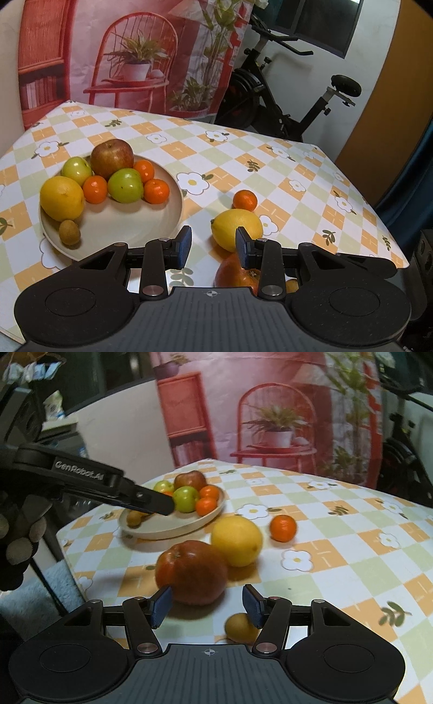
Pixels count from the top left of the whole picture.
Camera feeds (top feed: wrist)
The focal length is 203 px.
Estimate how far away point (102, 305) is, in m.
0.05
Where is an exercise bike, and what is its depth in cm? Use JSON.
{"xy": [269, 100], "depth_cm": 125.0}
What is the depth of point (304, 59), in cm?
120.3
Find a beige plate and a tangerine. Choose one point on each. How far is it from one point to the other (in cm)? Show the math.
Beige plate: pixel (113, 230), depth ≈ 22.2 cm
Tangerine: pixel (245, 199), depth ≈ 29.5 cm
Gap across the image ≈ 17.2 cm
Depth gap = 29.5 - 22.2 = 7.3 cm
Distance = √(gap across the image² + depth gap²) = √(17.2² + 7.3²) = 18.7 cm
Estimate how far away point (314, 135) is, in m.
1.40
